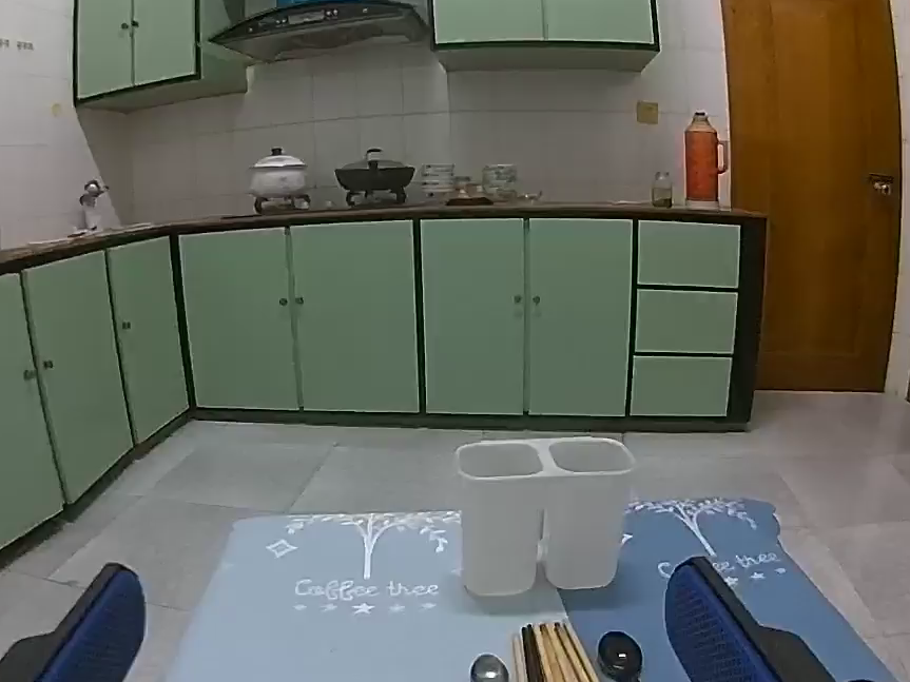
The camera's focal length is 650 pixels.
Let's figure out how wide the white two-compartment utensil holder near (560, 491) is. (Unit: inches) 5.5 inches
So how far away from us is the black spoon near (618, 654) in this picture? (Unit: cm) 44.9 centimeters
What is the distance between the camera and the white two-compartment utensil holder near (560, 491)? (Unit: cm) 52.1 centimeters
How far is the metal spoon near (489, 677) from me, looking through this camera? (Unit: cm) 44.4 centimeters
